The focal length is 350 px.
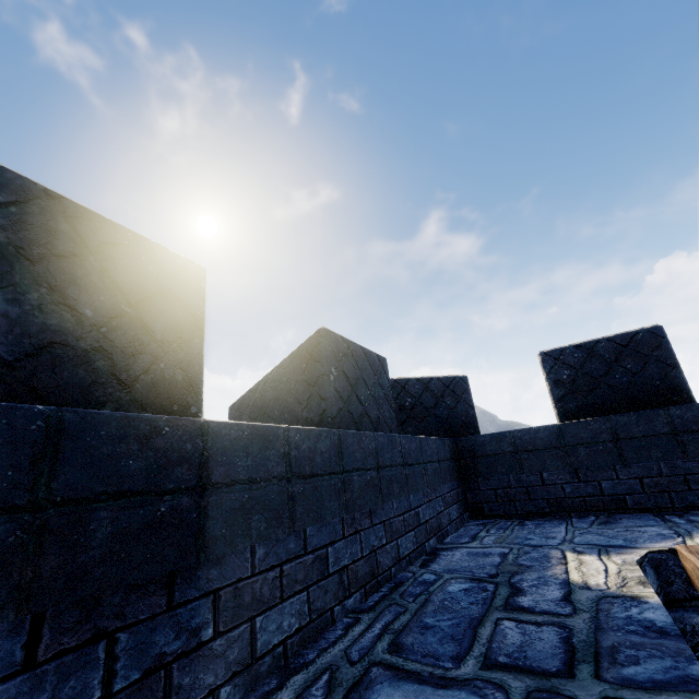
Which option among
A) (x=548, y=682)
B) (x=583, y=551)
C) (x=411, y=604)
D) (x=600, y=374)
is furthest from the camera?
(x=600, y=374)

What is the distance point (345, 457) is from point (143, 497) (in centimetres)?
135

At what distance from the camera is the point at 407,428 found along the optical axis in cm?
502

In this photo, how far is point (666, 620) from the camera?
1.49 m

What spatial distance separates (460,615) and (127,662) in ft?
4.88

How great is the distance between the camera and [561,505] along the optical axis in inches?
159

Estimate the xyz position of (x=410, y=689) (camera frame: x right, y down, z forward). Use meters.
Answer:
(0.21, 1.20, 1.23)

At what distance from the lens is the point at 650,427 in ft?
12.4

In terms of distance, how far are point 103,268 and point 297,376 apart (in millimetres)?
1787

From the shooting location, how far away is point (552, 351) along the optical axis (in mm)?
4688

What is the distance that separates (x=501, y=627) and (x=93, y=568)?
1681mm

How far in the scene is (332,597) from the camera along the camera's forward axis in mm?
1880

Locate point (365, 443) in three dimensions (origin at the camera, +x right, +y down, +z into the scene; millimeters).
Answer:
(119, 707, 2617)

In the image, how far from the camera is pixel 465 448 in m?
4.70

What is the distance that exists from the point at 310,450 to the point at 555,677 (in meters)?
1.36

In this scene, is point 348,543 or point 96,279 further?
point 348,543

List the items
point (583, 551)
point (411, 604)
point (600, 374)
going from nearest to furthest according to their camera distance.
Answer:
1. point (411, 604)
2. point (583, 551)
3. point (600, 374)

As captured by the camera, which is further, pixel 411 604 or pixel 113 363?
pixel 411 604

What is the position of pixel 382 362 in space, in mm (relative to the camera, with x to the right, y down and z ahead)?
(388, 146, 4070)

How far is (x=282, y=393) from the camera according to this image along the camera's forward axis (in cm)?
316

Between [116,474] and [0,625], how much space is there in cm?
40

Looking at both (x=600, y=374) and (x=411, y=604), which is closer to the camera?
(x=411, y=604)

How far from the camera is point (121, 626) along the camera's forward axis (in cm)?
105
